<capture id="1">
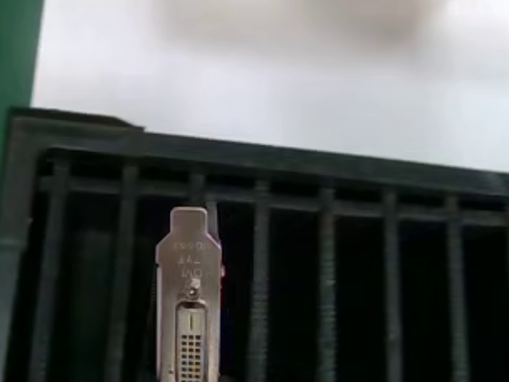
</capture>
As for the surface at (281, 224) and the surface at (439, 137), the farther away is the surface at (439, 137).
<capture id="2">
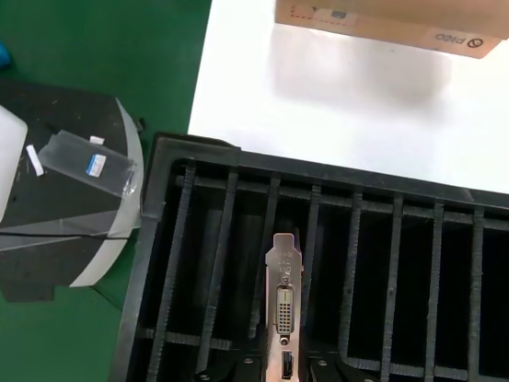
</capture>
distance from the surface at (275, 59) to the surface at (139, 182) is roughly 578mm
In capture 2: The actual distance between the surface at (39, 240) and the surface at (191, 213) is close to 710mm.
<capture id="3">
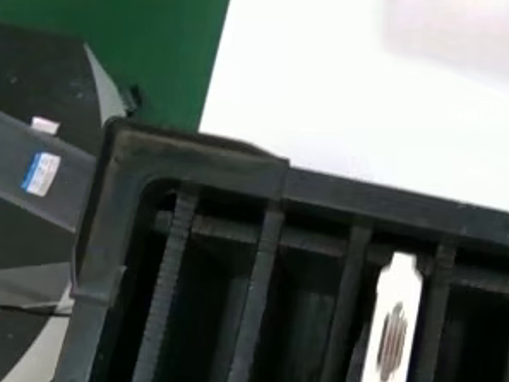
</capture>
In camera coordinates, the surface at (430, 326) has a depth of 282mm.
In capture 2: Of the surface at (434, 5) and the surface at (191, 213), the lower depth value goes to the surface at (191, 213).
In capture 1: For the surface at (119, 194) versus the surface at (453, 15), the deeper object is the surface at (453, 15).
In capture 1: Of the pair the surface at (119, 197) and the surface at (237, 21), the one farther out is the surface at (237, 21).
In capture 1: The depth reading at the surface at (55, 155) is 354mm.
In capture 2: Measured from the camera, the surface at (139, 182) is 954mm away.
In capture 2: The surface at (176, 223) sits 326mm from the camera.
